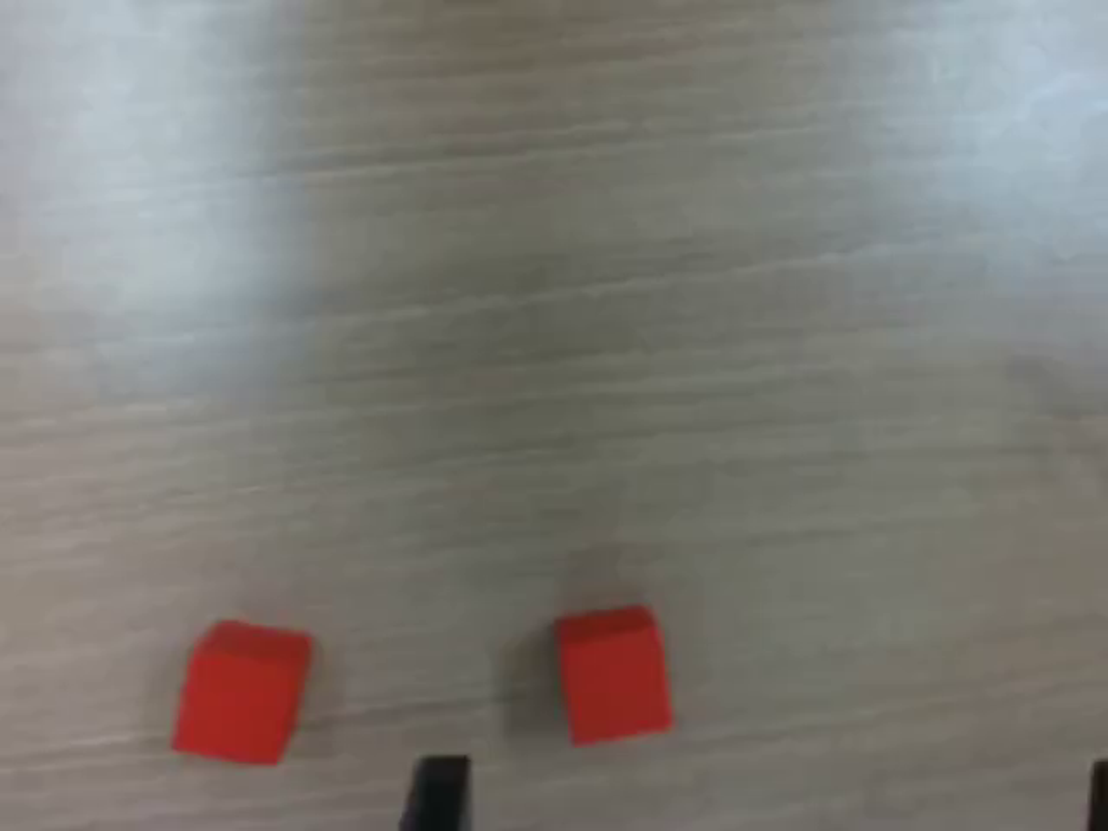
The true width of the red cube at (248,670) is 0.027 metres.
